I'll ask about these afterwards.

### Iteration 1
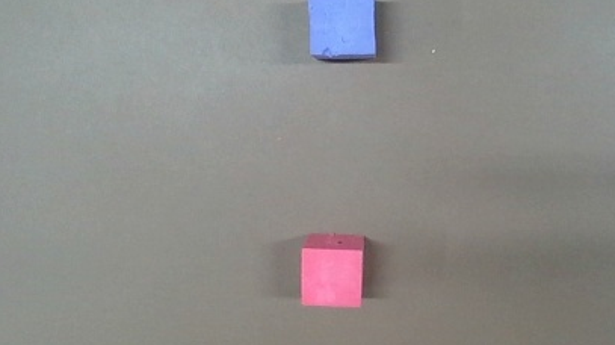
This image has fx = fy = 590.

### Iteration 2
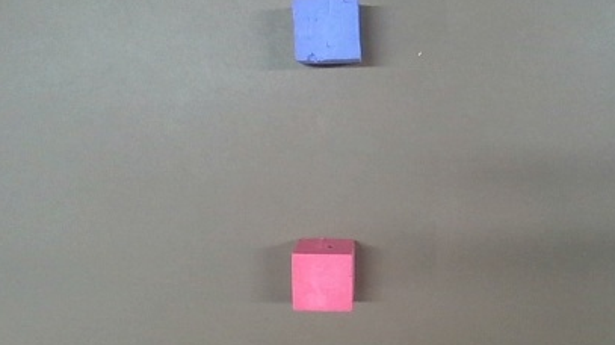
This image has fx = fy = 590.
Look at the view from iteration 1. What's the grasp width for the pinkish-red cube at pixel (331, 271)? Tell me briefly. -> Approximately 6.1 cm.
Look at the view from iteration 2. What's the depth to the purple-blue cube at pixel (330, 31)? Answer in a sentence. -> The camera is 54.1 cm from the purple-blue cube at pixel (330, 31).
